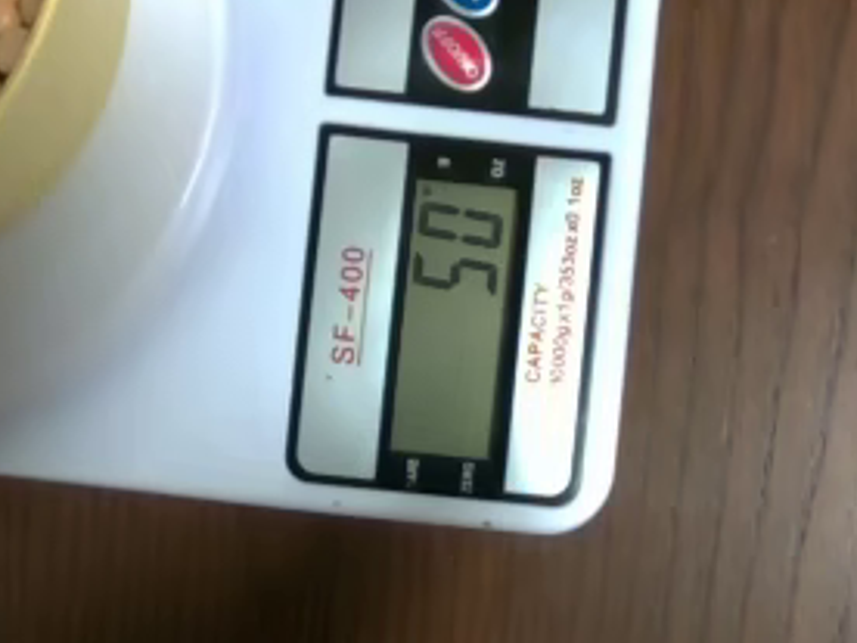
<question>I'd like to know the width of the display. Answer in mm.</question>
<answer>19 millimetres</answer>
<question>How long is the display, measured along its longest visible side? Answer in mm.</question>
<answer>52 millimetres</answer>
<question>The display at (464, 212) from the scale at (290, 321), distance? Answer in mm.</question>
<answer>40 millimetres</answer>
